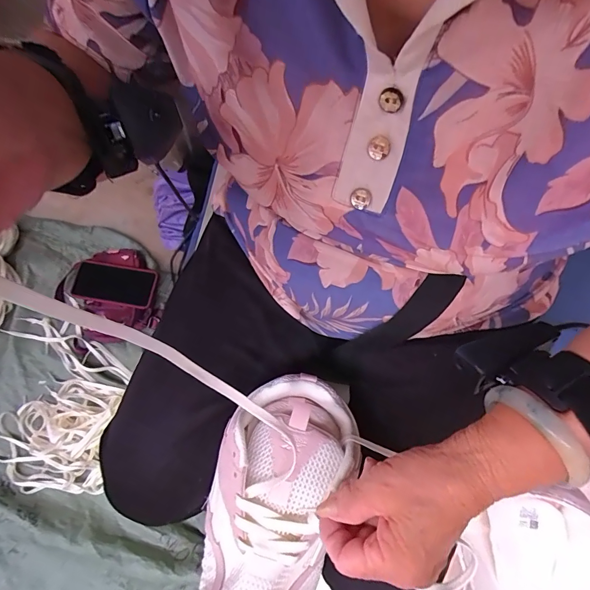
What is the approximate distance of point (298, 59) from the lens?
0.204 meters

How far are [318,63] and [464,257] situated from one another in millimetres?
139

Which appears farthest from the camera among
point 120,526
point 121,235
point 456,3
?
point 121,235

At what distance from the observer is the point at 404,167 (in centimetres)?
21.2

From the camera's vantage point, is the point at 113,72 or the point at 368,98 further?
the point at 113,72

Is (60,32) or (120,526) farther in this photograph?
(120,526)

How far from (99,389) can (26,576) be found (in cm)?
32.0

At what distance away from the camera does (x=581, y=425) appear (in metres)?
0.207

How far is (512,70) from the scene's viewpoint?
16.9 centimetres

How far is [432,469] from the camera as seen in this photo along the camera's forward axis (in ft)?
0.715

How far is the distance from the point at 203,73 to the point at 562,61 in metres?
0.176

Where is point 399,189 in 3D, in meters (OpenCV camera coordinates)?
(0.060, -0.061, 0.218)

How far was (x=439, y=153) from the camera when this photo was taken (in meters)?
0.201

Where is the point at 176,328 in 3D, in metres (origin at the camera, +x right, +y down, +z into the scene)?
(-0.112, 0.032, 0.352)

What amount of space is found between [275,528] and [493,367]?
206mm

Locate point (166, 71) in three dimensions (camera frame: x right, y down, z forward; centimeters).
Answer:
(-9.3, -16.2, 27.4)

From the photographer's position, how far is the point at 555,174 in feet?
0.583

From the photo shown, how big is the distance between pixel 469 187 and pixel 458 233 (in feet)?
0.088

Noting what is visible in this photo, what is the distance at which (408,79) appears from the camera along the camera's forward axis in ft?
0.600

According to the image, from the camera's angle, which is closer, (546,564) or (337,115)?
(337,115)

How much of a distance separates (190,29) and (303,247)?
0.164 metres

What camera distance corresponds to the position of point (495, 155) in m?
0.191

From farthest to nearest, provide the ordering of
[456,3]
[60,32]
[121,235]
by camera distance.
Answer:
[121,235]
[60,32]
[456,3]
